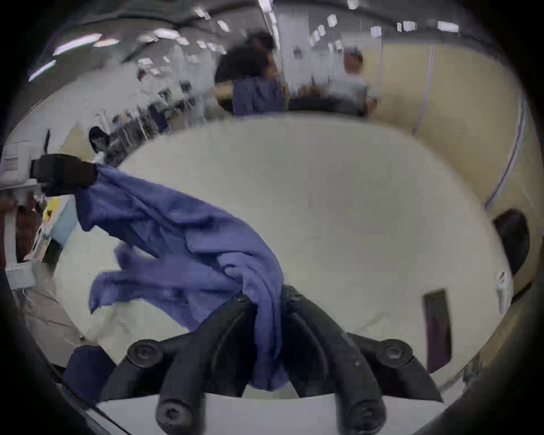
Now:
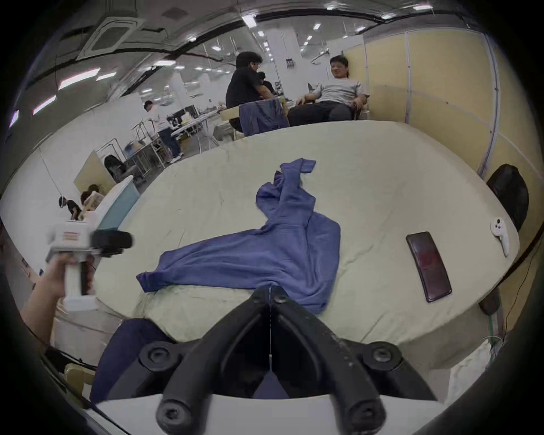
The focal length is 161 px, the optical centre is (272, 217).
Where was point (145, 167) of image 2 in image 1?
[129, 141]
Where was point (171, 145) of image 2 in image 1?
[158, 120]
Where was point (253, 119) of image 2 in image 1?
[248, 99]
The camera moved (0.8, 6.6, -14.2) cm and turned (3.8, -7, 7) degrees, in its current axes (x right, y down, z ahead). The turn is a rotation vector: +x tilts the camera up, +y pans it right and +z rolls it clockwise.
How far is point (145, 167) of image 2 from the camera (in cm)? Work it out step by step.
In image 1: (129, 141)
Lens distortion: too large to triangulate
Depth by eye ≈ 359.6 cm
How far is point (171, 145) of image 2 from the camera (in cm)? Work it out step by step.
In image 1: (158, 120)
Lens distortion: too large to triangulate
Depth by eye ≈ 295.9 cm
